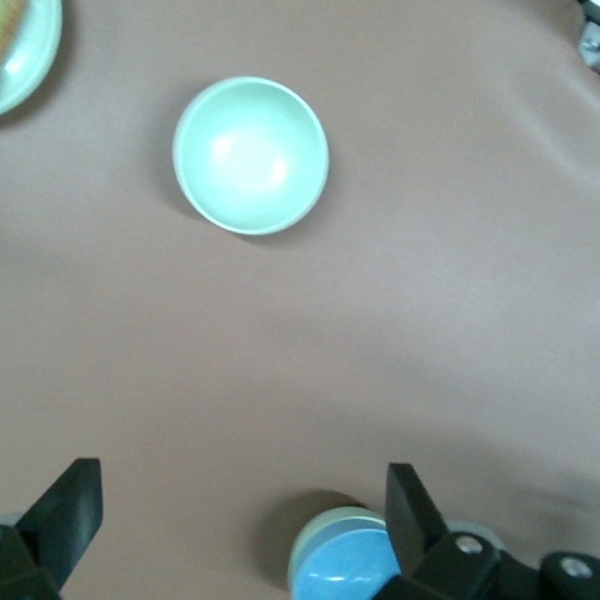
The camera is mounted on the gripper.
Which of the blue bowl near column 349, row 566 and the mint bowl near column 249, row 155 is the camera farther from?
the blue bowl
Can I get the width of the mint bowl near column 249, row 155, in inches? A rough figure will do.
roughly 6 inches
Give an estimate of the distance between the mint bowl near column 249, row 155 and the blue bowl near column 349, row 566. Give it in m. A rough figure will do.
roughly 0.47 meters
